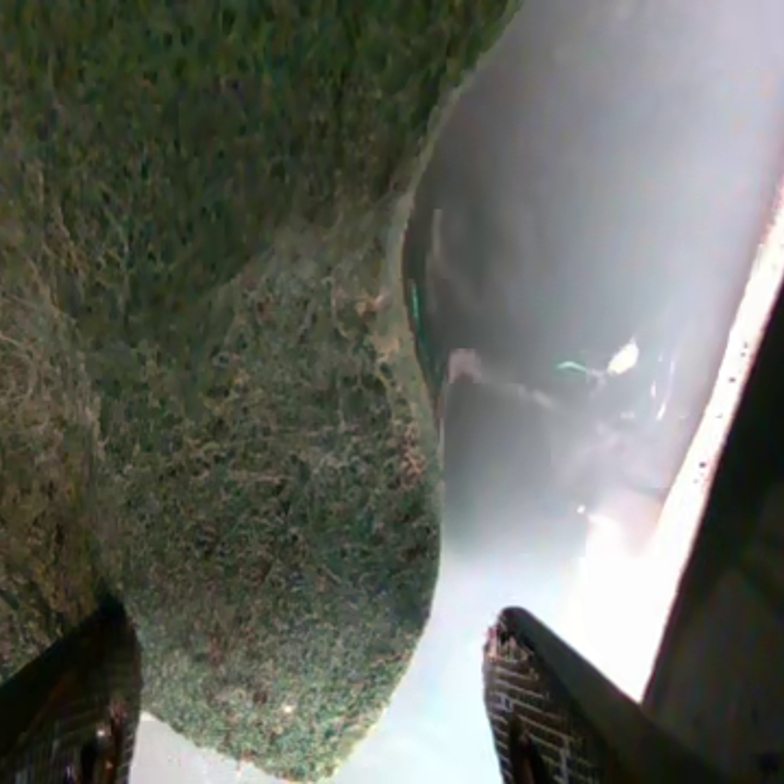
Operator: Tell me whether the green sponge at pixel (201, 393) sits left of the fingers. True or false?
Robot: true
